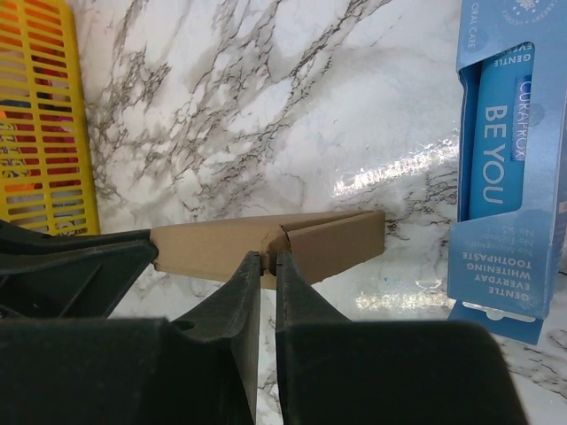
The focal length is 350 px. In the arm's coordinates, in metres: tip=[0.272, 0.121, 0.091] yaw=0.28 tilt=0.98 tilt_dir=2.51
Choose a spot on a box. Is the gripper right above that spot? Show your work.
Box: at (328, 243)
Going straight down, the gripper lands at: (372, 229)
Gap right in the image ~ 0.008 m, after correcting for the viewing angle (in raw pixels, the point is left of the landing spot)
Gap up in the image ~ 0.004 m
Image right, in the arm's axes = (cos(yaw), sin(yaw)) = (cos(0.28), sin(0.28)) = (0.961, 0.276)
Image up, in the arm's axes = (-sin(yaw), cos(yaw)) = (-0.276, 0.961)
Move = gap right * image right + gap up * image up = 0.008 * (0.961, 0.276) + 0.004 * (-0.276, 0.961) = (0.007, 0.006) m
Goal = tip + move = (0.272, 0.121) + (0.007, 0.006) = (0.279, 0.127) m
Distance to move = sqrt(0.007**2 + 0.006**2) = 0.009 m
Lined up (within 0.02 m)? 0.009 < 0.02, so yes
